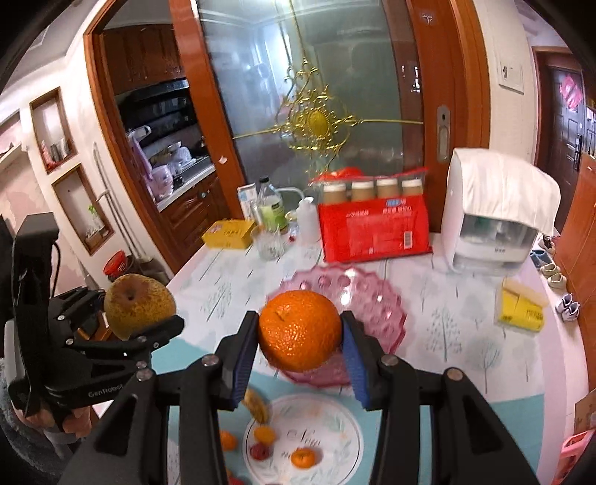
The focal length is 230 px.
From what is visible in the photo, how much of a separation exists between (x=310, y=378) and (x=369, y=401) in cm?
30.0

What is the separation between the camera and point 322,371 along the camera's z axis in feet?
1.19

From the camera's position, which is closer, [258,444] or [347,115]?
[258,444]

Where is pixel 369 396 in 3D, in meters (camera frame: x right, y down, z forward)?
(0.024, 0.048, 0.065)

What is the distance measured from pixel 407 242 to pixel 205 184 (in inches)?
63.91

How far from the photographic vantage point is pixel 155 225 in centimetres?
121.7

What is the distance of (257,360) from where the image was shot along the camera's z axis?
43.0cm

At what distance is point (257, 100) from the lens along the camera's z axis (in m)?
0.58

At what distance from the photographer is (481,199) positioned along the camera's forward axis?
327 millimetres

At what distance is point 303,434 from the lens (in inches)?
11.88

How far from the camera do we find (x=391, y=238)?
533 millimetres

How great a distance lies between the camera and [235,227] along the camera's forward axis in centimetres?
76.4

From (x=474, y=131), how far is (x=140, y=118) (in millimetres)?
2224

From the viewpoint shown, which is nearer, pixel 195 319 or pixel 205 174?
pixel 195 319

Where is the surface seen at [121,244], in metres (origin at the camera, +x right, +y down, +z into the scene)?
(-1.325, -0.092, 1.316)

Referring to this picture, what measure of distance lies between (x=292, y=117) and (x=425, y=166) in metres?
0.41

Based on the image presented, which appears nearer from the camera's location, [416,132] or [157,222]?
[416,132]
